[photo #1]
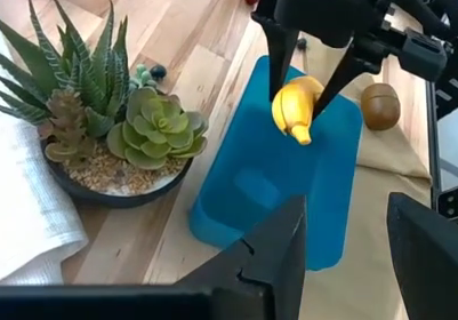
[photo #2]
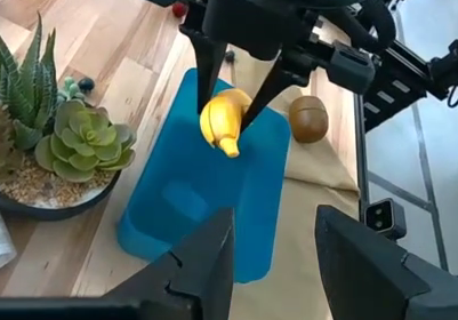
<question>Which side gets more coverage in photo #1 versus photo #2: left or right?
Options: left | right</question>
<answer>left</answer>
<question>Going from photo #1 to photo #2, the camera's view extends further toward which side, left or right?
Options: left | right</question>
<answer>right</answer>
